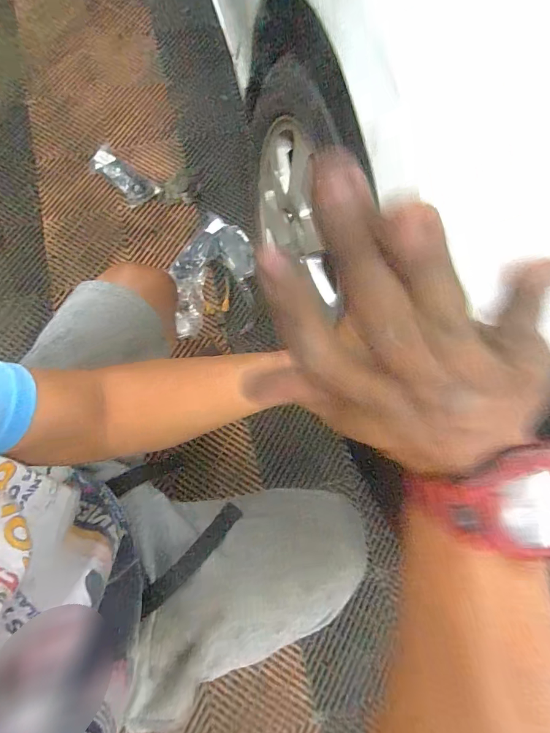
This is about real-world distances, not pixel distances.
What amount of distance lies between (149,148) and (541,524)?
3.813 feet

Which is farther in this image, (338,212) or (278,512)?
(278,512)

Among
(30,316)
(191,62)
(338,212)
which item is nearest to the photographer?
(338,212)

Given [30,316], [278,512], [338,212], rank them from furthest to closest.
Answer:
1. [30,316]
2. [278,512]
3. [338,212]

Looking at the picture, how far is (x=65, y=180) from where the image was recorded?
0.885m

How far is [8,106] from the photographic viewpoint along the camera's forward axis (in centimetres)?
93.5

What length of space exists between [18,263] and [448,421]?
1.019 metres

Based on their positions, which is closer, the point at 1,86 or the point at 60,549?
the point at 60,549

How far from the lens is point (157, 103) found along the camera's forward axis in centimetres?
95.6

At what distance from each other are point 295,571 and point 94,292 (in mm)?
465

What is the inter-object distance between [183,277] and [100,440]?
620 mm

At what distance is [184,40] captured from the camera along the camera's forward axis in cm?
90.1

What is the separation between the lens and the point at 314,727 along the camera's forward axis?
2.648 feet

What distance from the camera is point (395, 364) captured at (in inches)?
5.55

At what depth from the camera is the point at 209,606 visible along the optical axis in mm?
471

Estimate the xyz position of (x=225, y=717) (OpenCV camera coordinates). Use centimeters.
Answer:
(-10.1, 66.2, 78.2)

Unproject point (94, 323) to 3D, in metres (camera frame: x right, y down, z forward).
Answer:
(-0.257, -0.067, 0.489)

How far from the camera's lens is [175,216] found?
0.908 metres

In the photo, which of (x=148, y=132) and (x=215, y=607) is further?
(x=148, y=132)

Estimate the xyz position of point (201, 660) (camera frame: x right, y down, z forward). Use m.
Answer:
(-0.089, 0.333, 0.460)

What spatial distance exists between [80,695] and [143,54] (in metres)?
1.382

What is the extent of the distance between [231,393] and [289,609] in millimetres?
310

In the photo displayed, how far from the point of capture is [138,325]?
502 mm
